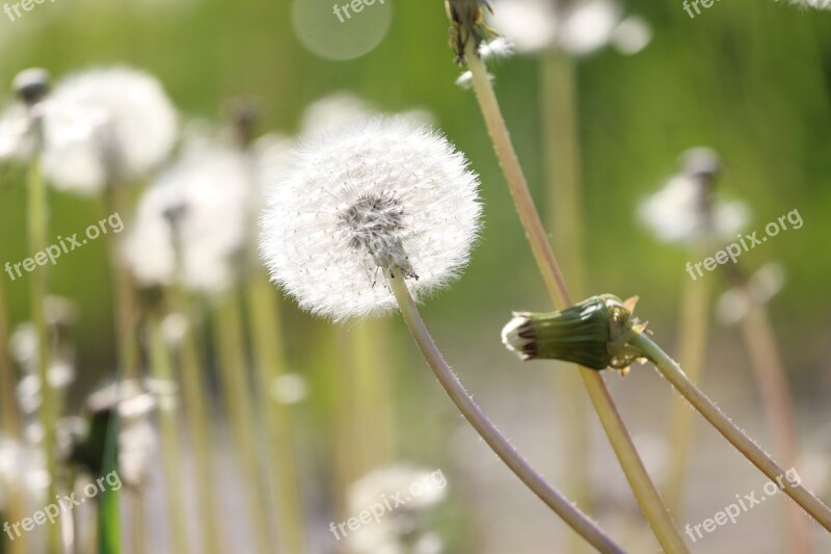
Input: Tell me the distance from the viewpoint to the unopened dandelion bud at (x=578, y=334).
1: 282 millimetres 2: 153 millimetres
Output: 1: 282 millimetres
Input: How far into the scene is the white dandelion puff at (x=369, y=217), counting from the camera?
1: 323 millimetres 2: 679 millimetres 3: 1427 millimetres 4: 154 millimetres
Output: 1: 323 millimetres
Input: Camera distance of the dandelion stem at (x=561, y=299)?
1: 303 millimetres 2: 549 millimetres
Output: 1: 303 millimetres
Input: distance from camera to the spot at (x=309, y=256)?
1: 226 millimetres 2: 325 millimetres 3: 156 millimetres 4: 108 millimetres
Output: 2: 325 millimetres
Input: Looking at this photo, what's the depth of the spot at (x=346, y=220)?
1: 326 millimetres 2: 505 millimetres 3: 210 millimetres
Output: 1: 326 millimetres
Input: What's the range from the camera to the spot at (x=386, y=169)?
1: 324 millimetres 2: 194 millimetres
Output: 1: 324 millimetres
